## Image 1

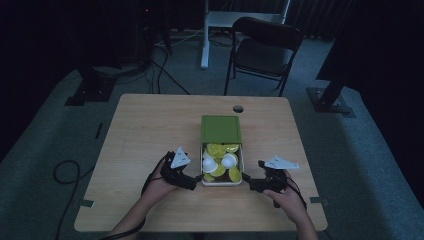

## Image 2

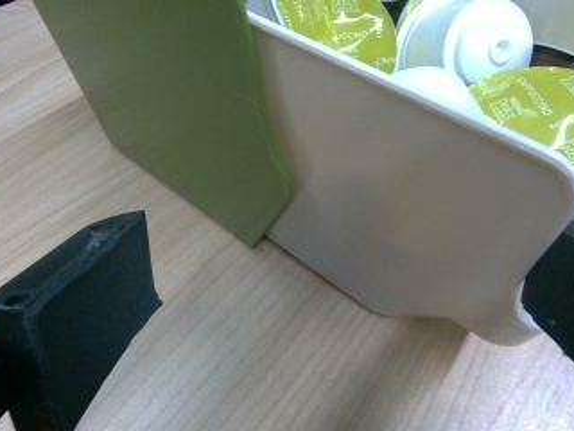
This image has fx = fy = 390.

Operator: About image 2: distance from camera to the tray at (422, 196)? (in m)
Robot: 0.087
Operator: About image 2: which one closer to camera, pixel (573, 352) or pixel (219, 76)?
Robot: pixel (573, 352)
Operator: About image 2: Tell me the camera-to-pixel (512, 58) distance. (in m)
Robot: 0.160
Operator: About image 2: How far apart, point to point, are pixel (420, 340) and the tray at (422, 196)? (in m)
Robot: 0.096
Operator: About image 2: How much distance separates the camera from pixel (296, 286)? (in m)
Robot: 0.178
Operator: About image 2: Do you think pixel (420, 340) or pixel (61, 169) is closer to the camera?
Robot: pixel (420, 340)
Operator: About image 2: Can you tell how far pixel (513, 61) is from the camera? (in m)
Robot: 0.160
